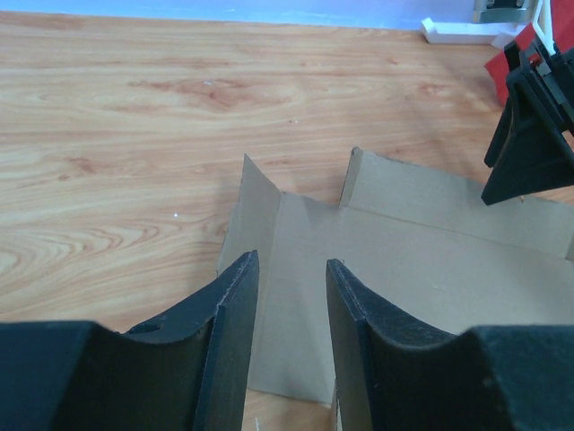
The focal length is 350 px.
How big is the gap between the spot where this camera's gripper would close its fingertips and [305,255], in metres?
0.168

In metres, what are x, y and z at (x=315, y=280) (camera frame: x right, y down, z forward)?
(0.020, 0.053, 0.304)

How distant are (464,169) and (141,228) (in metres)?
0.372

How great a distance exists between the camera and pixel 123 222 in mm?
295

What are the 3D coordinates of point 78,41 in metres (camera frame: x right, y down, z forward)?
(-0.248, -0.205, 0.401)

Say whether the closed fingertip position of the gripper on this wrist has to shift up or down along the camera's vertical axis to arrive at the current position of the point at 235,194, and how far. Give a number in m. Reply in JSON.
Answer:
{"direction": "up", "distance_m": 0.042}

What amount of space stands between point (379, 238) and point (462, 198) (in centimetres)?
9.8

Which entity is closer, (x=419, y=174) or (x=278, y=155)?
(x=419, y=174)

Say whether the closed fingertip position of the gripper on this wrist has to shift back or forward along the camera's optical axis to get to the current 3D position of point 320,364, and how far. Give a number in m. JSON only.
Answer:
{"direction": "forward", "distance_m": 0.118}

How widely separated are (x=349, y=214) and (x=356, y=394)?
28.4cm

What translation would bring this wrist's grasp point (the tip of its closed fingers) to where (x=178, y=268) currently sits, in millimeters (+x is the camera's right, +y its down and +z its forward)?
(-92, 21, 135)

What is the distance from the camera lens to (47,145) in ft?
1.044

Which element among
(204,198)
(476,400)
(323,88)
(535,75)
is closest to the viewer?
(476,400)

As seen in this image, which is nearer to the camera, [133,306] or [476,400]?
[476,400]

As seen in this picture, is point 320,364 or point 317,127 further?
point 317,127

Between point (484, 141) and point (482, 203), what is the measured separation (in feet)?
0.514

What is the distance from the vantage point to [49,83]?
35.8cm

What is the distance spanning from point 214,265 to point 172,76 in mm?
244

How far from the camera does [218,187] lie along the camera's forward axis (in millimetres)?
335

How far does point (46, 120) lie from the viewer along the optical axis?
332 mm

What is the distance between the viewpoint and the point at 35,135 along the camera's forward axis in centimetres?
32.2

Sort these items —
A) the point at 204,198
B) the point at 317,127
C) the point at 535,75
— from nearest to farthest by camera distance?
the point at 535,75 < the point at 204,198 < the point at 317,127

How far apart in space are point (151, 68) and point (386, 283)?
352mm

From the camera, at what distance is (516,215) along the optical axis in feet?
1.194

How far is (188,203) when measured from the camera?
318 millimetres

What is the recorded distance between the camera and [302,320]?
0.929ft

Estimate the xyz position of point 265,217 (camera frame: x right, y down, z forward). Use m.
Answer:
(-0.025, -0.001, 0.314)
